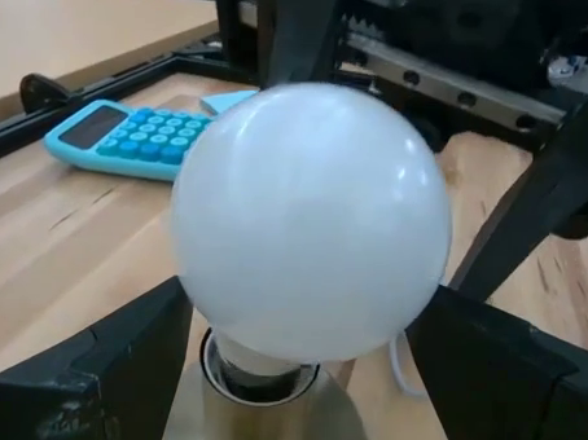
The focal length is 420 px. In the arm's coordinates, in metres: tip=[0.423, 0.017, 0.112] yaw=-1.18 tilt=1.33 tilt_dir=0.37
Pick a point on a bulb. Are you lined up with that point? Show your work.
Bulb: at (312, 218)
Going straight down, the gripper lands at: (301, 297)
Gap right in the image ~ -0.004 m
Gap up in the image ~ -0.021 m, after correcting for the viewing angle (in raw pixels, the point is above the landing spot)
Image right, in the arm's axes = (cos(yaw), sin(yaw)) = (cos(-1.18), sin(-1.18)) = (0.381, -0.925)
Image up, in the arm's axes = (-sin(yaw), cos(yaw)) = (0.925, 0.381)
Move = gap right * image right + gap up * image up = -0.004 * (0.381, -0.925) + (-0.021) * (0.925, 0.381) = (-0.021, -0.004) m
Goal = tip + move = (0.423, 0.017) + (-0.021, -0.004) = (0.402, 0.013) m
Distance to move = sqrt((-0.021)**2 + (-0.004)**2) = 0.021 m
Lined up (within 0.02 m)? 0.021 >= 0.02, so no
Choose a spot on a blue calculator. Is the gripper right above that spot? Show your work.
Blue calculator: at (119, 140)
Going straight down, the gripper lands at: (301, 297)
Gap right in the image ~ -0.134 m
Gap up in the image ~ 0.276 m
Image right, in the arm's axes = (cos(yaw), sin(yaw)) = (cos(-1.18), sin(-1.18)) = (0.381, -0.925)
Image up, in the arm's axes = (-sin(yaw), cos(yaw)) = (0.925, 0.381)
Move = gap right * image right + gap up * image up = -0.134 * (0.381, -0.925) + 0.276 * (0.925, 0.381) = (0.204, 0.229) m
Goal = tip + move = (0.423, 0.017) + (0.204, 0.229) = (0.627, 0.246) m
Distance to move = sqrt(0.204**2 + 0.229**2) = 0.307 m
Lined up (within 0.02 m)? 0.307 >= 0.02, so no
